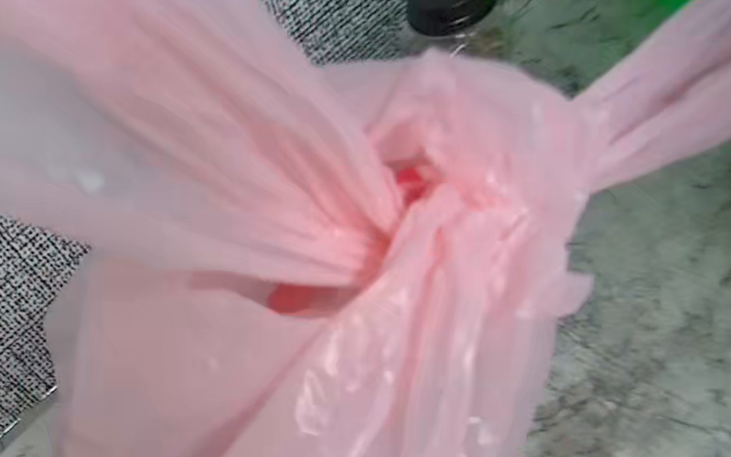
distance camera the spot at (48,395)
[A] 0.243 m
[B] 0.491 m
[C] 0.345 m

C

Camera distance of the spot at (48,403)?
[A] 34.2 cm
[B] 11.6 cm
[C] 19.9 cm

A

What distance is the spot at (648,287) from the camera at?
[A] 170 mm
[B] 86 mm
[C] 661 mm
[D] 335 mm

D

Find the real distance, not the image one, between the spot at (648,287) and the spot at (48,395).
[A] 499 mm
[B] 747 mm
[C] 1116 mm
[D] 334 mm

D

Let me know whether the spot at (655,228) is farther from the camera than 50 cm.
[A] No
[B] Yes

A

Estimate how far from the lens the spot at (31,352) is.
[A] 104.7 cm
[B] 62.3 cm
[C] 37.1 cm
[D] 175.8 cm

C

